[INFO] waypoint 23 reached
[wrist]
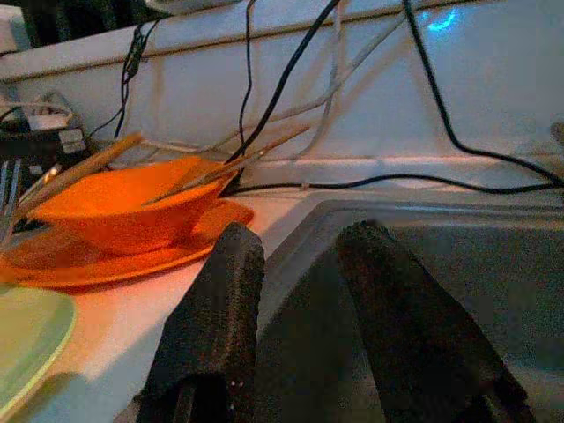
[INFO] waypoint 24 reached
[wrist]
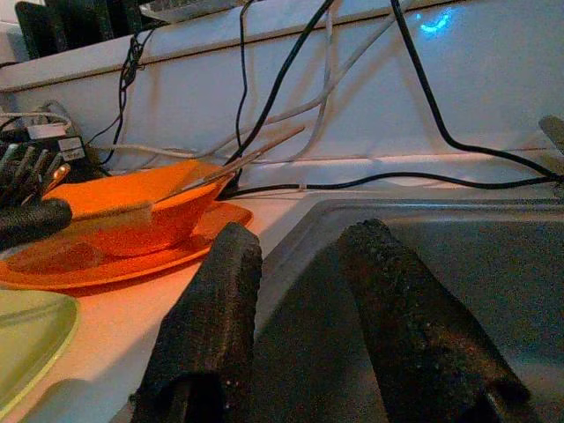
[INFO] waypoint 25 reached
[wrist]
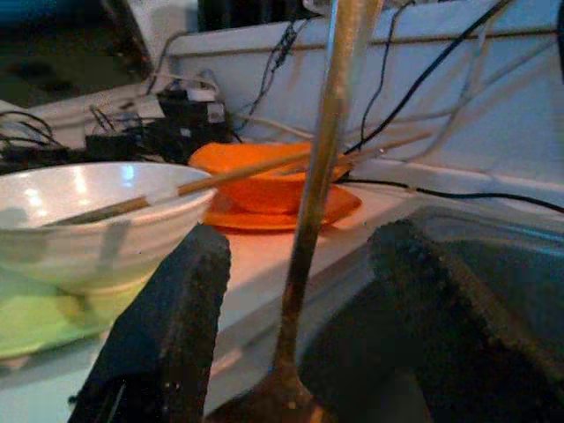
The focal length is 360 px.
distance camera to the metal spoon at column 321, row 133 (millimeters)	79
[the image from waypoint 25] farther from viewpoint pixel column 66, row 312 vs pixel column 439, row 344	pixel column 66, row 312
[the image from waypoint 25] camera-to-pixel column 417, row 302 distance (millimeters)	81
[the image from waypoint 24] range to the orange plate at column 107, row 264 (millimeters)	305
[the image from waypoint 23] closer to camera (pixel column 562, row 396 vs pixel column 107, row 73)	pixel column 562, row 396
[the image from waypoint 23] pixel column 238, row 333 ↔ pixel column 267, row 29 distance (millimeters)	423
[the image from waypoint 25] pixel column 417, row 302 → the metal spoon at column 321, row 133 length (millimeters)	44
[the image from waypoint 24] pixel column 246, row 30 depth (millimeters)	427
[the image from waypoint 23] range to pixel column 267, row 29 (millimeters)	416
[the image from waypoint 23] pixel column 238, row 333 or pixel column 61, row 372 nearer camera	pixel column 238, row 333
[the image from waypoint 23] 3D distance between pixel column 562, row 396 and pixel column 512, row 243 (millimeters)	146
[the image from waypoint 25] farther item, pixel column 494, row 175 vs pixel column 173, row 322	pixel column 494, row 175
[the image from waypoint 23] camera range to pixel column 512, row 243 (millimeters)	314
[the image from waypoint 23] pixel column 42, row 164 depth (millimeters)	527
